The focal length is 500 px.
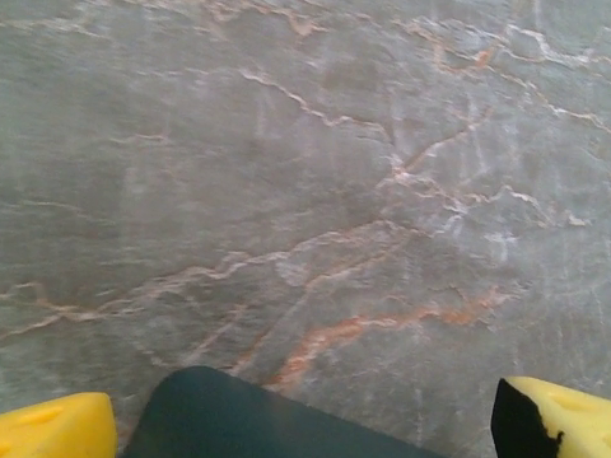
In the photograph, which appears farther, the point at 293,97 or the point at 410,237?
the point at 410,237

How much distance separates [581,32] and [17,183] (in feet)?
0.663

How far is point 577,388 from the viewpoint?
20.1cm

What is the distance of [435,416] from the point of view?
0.170 m

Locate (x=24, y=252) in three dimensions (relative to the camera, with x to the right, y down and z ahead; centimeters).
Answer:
(-6.5, 0.5, 11.4)

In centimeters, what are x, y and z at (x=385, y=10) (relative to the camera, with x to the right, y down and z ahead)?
(2.5, -6.8, 15.4)

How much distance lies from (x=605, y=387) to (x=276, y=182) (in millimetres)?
168

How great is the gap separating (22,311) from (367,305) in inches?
3.71

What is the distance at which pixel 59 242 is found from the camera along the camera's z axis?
117mm

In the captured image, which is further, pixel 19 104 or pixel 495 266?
pixel 495 266

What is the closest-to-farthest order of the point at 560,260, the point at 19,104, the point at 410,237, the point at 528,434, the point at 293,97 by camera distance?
the point at 528,434 → the point at 19,104 → the point at 293,97 → the point at 410,237 → the point at 560,260

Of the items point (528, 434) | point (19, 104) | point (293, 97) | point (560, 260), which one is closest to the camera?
point (528, 434)

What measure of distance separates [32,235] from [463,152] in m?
0.133

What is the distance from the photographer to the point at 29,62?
11.2cm

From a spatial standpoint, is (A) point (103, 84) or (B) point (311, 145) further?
(B) point (311, 145)

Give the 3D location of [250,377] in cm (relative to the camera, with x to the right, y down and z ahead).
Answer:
(-1.5, 4.1, 14.0)

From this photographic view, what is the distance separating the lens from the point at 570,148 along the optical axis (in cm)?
19.4

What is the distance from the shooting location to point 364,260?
0.154 m

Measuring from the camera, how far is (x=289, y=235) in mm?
143

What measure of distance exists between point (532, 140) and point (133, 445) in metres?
0.165

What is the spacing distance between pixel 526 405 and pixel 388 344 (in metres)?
0.078

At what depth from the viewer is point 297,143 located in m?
0.143

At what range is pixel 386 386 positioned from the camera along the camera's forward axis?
0.160 metres
